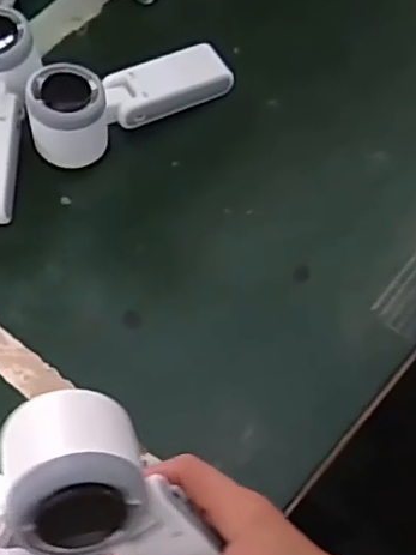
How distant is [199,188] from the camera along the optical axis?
557mm

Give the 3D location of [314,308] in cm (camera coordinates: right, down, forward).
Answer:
(8.0, 2.5, 50.3)

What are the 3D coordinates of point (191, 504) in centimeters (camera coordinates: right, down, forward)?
(-0.8, 11.1, 31.4)

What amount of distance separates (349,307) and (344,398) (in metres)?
0.074

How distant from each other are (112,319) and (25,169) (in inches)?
5.75

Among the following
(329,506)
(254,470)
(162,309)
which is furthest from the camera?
(329,506)

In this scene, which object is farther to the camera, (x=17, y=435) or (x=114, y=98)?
(x=114, y=98)

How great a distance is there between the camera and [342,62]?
628mm

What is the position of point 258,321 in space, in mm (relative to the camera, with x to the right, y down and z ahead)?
(37, 34, 498)

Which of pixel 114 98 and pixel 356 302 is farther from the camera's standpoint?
pixel 114 98

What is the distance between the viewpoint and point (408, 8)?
0.659m

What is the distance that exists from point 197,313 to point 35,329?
0.119m

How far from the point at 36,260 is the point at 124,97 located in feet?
0.482

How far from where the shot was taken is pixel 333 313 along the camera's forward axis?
0.501m

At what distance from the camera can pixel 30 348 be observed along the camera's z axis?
1.598 ft

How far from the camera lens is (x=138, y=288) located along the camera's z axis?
0.510 meters

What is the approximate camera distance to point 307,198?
54.5 centimetres

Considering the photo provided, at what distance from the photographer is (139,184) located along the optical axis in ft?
1.832

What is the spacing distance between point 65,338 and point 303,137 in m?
0.256

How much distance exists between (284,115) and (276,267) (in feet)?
0.479

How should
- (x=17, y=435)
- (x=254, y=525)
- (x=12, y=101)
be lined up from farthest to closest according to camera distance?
(x=12, y=101) > (x=254, y=525) > (x=17, y=435)

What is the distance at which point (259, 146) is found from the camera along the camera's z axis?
0.578m

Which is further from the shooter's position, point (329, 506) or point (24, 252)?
point (329, 506)
